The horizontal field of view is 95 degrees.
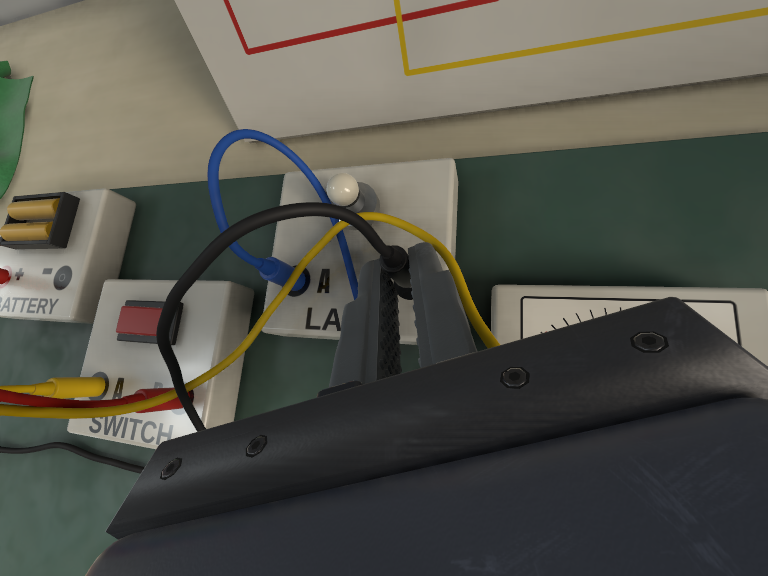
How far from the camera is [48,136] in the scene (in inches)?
14.01

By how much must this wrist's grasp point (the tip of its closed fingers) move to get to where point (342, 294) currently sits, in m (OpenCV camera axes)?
(-0.030, 0.011, 0.032)

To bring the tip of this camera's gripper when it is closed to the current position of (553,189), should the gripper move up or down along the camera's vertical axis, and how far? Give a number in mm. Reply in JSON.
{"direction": "up", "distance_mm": 47}

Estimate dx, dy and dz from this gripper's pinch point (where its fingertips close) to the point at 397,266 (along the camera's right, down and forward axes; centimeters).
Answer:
(-0.3, -0.1, -1.6)

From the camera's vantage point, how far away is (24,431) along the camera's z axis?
0.27 m

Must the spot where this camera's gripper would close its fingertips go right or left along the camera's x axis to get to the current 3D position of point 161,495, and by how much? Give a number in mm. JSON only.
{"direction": "left", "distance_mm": 51}

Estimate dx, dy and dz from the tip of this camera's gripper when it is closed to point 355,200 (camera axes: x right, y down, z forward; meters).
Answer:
(-0.023, -0.037, 0.024)

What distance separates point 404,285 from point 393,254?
0.03 metres

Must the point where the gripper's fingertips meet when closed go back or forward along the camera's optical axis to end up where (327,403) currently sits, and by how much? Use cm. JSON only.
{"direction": "back", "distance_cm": 8.5}

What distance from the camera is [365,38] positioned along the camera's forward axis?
0.20 meters

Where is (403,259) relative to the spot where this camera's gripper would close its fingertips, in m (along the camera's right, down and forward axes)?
(0.000, -0.004, -0.016)

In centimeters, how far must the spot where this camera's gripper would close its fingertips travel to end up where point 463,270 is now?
5.7

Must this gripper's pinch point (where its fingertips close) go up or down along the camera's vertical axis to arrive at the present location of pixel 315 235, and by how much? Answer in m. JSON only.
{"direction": "up", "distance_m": 0.023}

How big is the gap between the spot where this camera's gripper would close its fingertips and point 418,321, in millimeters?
55

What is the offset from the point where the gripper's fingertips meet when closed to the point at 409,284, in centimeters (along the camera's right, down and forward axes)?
(0.3, 0.6, 0.4)

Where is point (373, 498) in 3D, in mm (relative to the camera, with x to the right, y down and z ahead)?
(-2, 30, 50)

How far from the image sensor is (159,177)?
297 mm

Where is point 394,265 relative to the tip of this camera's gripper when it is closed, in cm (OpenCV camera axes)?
(-0.4, -0.1, -1.7)
